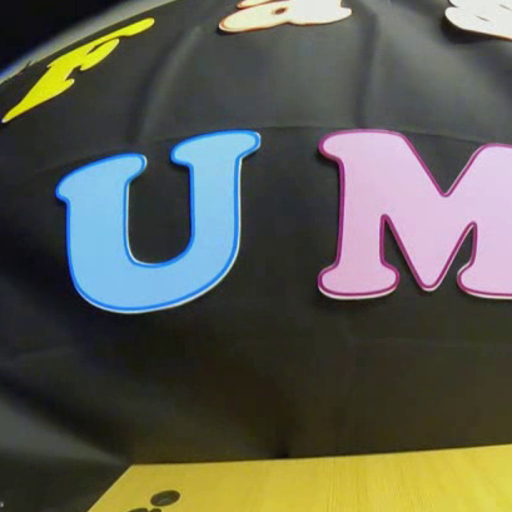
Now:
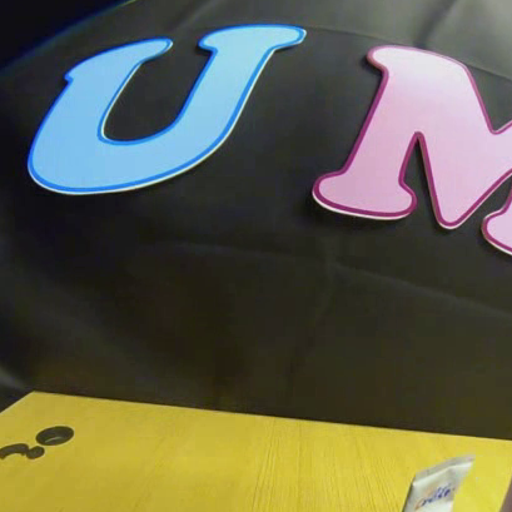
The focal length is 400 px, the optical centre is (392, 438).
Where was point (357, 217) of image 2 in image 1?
[358, 299]
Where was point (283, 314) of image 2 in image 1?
[322, 380]
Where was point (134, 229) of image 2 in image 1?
[187, 334]
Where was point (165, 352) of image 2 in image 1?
[238, 421]
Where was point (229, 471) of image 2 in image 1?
[306, 504]
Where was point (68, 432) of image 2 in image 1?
[174, 494]
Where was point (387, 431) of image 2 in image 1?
[425, 454]
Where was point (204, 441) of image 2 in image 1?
[283, 484]
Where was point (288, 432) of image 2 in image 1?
[346, 468]
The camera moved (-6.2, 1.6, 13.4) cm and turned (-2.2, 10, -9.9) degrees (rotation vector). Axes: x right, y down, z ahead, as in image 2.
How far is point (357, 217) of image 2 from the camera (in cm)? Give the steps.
Same point in image 1: (358, 299)
Lens distortion: too large to triangulate
Depth ≈ 38.4 cm
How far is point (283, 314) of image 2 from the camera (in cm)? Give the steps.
Same point in image 1: (322, 380)
Lens distortion: too large to triangulate
Depth ≈ 44.6 cm
